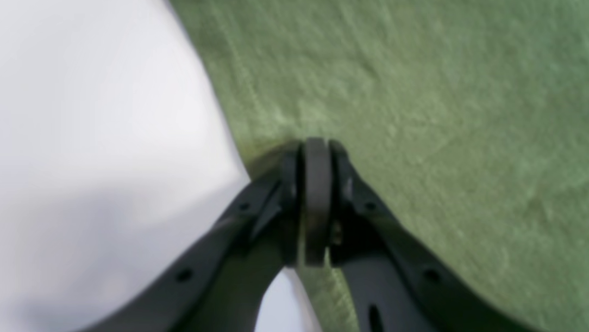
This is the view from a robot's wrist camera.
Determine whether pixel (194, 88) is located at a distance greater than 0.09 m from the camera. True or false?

True

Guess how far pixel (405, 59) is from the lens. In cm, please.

The depth is 12.7 cm.

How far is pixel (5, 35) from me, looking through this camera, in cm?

Around 13.9 cm.

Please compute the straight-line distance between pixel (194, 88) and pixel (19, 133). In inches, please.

That's roughly 3.4 in.

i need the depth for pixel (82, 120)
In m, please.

About 0.141 m.

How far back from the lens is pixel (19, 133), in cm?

About 14.4 cm.

